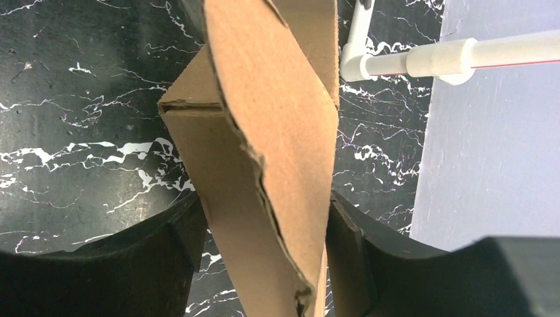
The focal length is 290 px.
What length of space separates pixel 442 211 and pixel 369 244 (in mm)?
561

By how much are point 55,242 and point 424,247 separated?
0.31 metres

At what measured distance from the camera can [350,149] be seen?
457mm

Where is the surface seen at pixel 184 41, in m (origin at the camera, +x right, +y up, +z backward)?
(-0.099, 0.124, -0.295)

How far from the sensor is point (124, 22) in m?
0.26

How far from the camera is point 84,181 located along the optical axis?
26.4cm

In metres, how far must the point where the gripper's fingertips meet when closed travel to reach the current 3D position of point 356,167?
0.35

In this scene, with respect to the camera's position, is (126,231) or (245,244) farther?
(245,244)

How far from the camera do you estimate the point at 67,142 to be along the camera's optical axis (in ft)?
0.83

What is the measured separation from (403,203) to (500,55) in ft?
1.20

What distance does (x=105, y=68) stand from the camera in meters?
0.26

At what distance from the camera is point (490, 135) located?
489 mm

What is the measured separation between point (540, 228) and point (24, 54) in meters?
0.67

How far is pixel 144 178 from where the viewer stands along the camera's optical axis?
0.962 ft

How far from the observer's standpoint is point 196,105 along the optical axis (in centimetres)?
9.6

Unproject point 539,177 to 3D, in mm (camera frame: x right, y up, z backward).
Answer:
(401, -25, -437)

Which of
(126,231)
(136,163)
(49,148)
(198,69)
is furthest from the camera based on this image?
(136,163)

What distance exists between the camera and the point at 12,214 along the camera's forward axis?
23.9cm

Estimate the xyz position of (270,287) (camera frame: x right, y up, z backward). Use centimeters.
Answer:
(-0.5, -6.6, -14.8)

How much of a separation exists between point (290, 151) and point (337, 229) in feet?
0.16

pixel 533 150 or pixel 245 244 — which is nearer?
pixel 245 244

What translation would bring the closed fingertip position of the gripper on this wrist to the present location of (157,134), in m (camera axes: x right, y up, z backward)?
(-0.119, 0.045, -0.144)

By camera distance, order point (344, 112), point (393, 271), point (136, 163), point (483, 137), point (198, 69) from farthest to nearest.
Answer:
point (483, 137)
point (344, 112)
point (136, 163)
point (198, 69)
point (393, 271)

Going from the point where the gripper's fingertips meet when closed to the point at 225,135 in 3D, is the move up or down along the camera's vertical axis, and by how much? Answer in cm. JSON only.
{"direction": "up", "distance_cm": 2.6}

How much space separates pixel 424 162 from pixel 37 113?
1.985 ft

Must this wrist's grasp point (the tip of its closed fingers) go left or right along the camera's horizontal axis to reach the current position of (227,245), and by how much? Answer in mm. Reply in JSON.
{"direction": "left", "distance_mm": 18}
